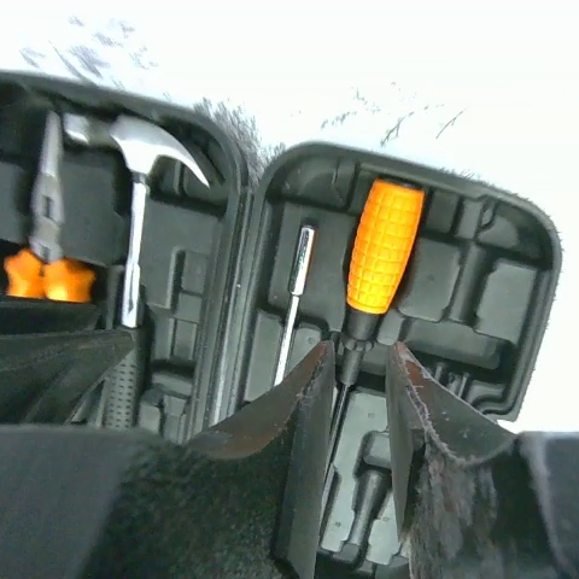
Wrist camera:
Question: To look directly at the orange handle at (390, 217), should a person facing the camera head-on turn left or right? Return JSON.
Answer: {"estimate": "left"}

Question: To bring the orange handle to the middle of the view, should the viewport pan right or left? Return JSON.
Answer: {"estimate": "right"}

